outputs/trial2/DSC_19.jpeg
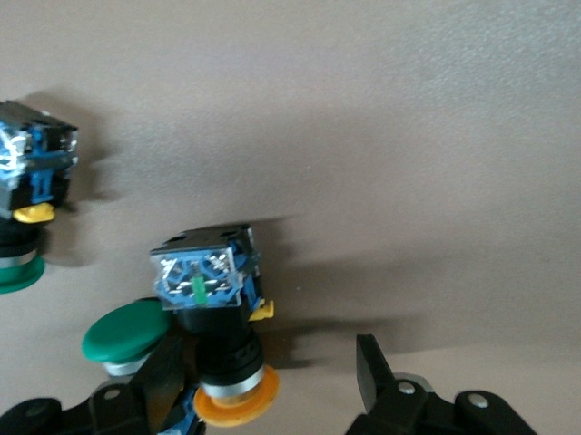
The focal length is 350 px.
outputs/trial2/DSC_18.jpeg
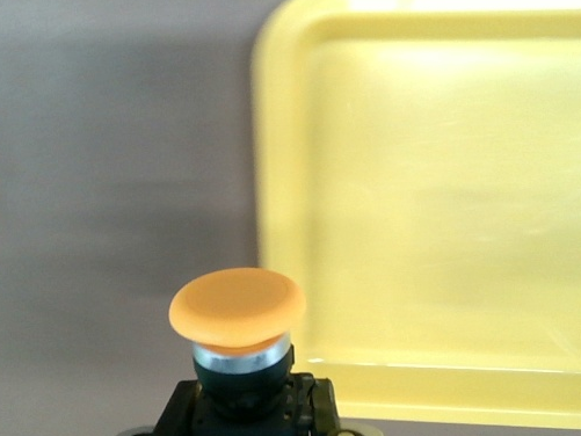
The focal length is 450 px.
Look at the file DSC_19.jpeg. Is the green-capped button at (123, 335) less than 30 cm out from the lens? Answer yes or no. yes
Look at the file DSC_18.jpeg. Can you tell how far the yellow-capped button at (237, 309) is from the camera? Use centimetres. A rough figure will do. 12 cm or so.
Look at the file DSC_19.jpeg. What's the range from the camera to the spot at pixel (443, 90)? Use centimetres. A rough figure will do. Looks like 13 cm.
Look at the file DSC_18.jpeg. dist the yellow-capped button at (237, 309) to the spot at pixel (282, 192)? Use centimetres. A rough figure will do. 14 cm or so.
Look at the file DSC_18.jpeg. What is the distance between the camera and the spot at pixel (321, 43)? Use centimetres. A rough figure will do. Depth: 24 cm.
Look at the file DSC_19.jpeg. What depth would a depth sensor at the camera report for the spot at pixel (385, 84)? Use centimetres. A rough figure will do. The spot at pixel (385, 84) sits about 13 cm away.
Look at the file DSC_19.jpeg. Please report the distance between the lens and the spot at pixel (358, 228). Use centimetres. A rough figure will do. Close to 15 cm.
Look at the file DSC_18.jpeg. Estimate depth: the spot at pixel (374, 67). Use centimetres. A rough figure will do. Roughly 25 cm.
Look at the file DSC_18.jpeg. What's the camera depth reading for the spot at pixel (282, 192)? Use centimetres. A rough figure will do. 25 cm, roughly.
